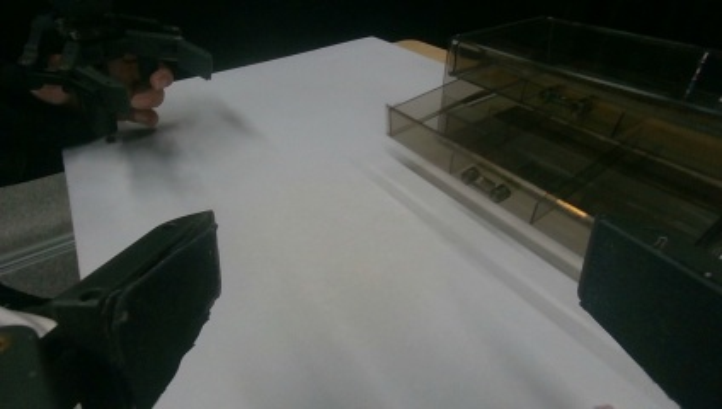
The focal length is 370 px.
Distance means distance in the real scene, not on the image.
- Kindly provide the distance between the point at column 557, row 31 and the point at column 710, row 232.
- approx. 25.4 cm
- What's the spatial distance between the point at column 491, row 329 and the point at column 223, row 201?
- approx. 22.9 cm
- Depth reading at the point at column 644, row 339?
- approx. 7.3 cm
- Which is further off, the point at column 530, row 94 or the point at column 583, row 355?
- the point at column 530, row 94
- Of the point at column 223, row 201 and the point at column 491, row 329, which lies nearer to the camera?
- the point at column 491, row 329
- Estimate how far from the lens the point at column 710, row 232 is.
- approx. 19.7 cm
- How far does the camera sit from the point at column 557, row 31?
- approx. 36.8 cm
